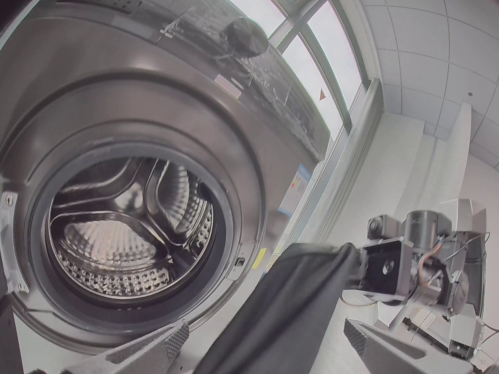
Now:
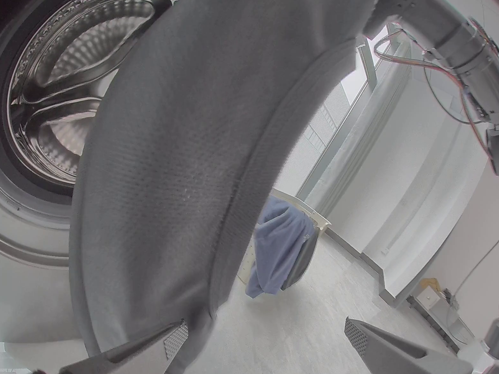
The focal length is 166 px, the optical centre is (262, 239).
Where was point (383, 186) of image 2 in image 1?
[367, 221]
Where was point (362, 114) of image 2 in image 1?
[340, 159]
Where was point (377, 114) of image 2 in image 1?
[355, 156]
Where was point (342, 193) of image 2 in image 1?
[330, 232]
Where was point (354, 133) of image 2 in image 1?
[335, 178]
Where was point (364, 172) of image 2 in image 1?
[348, 210]
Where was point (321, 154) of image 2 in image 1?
[307, 200]
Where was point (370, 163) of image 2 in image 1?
[353, 201]
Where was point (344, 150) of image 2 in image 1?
[327, 195]
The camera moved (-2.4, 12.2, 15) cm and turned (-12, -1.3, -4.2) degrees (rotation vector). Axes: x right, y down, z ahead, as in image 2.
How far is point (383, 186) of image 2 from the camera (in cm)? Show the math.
Same point in image 1: (367, 221)
Lens distortion: too large to triangulate
Depth by eye ≈ 178.2 cm
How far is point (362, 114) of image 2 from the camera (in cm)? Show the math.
Same point in image 1: (340, 159)
Lens distortion: too large to triangulate
Depth by eye ≈ 131.7 cm
